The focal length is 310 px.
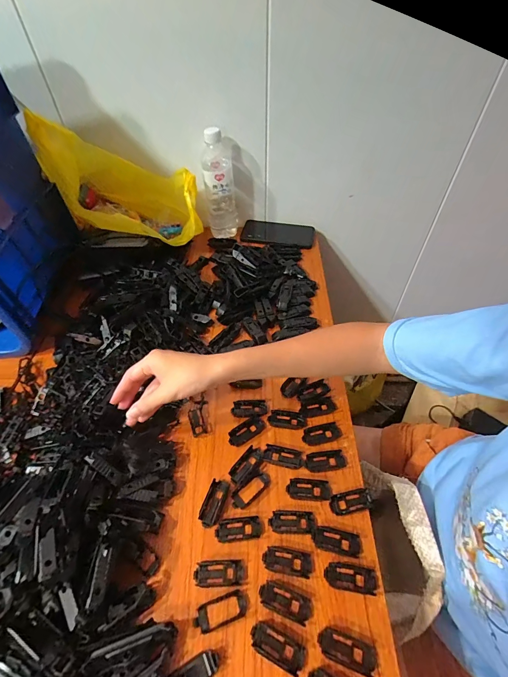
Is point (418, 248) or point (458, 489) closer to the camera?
point (458, 489)

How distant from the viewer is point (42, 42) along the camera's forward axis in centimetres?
54.7

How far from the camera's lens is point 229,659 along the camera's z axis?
0.935ft

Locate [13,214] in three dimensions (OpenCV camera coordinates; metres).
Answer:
(-0.392, -0.202, 0.508)

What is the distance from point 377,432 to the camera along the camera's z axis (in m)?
0.609

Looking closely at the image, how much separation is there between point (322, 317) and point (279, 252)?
0.606 ft

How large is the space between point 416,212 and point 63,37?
77.0 cm

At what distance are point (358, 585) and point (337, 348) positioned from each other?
243 mm

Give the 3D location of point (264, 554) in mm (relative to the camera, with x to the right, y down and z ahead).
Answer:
(12, 231, 332)

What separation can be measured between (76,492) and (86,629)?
0.118m

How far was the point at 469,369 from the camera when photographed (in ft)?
0.913

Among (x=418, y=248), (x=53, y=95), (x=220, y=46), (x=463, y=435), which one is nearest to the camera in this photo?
(x=463, y=435)

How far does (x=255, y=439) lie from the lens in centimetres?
41.8

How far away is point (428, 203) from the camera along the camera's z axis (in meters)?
0.730

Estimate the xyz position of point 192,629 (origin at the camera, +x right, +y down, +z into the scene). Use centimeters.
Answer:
(-5.9, 27.9, 29.9)

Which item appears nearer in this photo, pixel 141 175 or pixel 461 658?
pixel 461 658

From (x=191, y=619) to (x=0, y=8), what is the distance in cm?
92.4

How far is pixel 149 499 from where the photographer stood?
356 millimetres

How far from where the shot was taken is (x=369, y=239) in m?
0.818

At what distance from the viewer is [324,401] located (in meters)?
0.446

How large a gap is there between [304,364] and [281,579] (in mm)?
223

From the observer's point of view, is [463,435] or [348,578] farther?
[463,435]

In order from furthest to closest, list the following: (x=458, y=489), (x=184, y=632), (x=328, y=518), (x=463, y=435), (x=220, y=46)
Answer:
(x=220, y=46) → (x=463, y=435) → (x=458, y=489) → (x=328, y=518) → (x=184, y=632)
